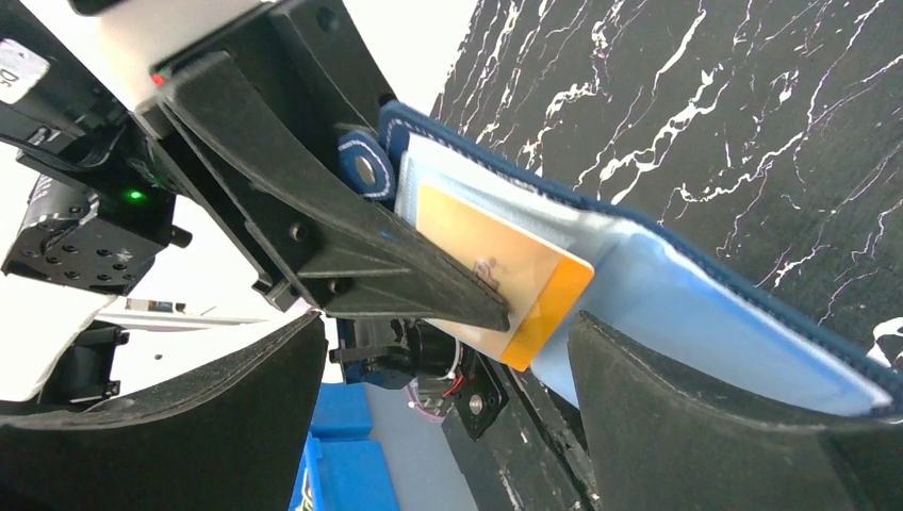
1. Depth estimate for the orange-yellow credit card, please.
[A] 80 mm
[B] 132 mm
[B] 132 mm
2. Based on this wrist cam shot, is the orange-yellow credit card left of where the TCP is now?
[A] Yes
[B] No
[B] No
